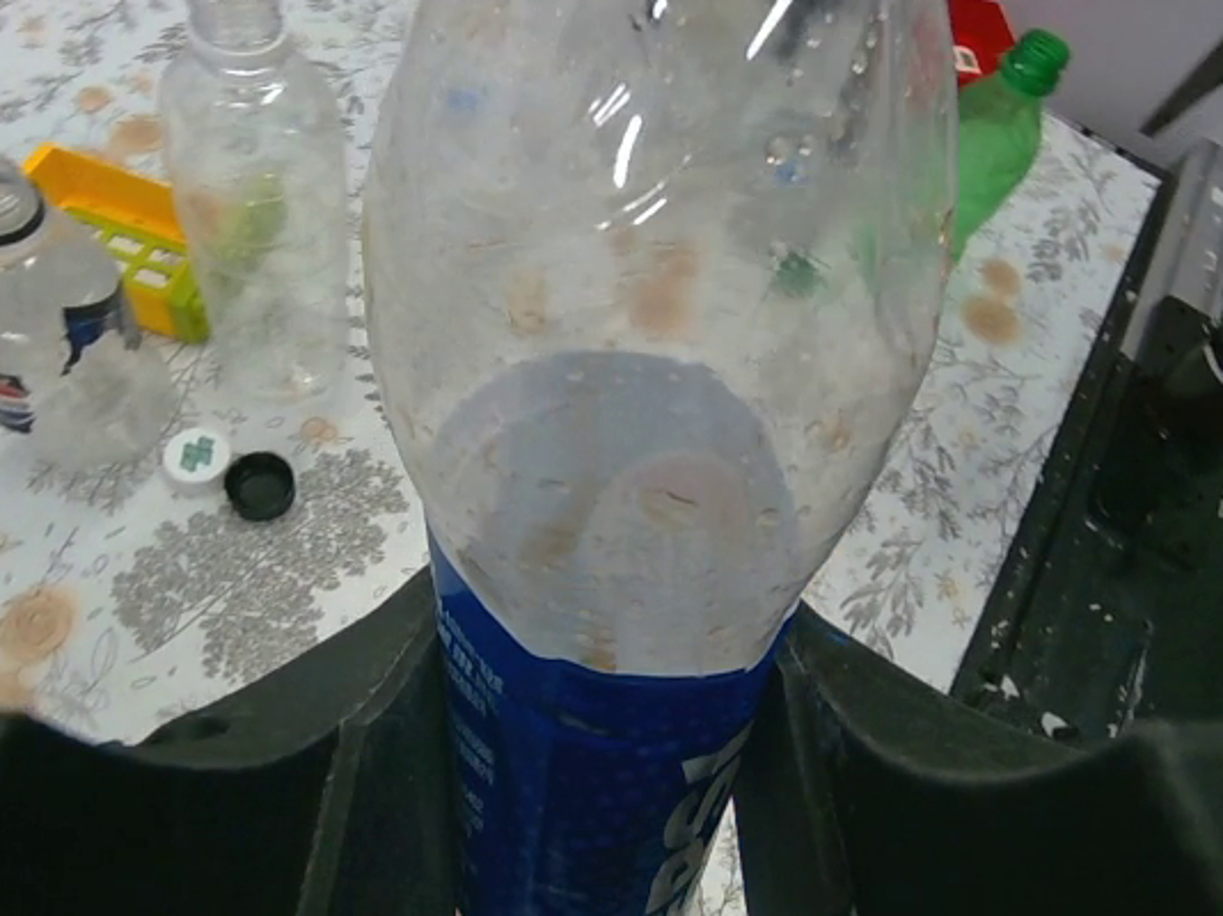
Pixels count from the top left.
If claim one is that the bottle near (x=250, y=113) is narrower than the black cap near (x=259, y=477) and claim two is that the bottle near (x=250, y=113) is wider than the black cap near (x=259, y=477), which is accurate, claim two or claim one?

Claim two

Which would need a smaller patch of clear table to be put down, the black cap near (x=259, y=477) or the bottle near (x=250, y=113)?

The black cap

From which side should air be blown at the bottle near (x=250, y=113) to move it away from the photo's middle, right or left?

Right

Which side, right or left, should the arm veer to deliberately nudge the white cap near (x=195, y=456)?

Left

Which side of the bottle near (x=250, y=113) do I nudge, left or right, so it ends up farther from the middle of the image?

Right

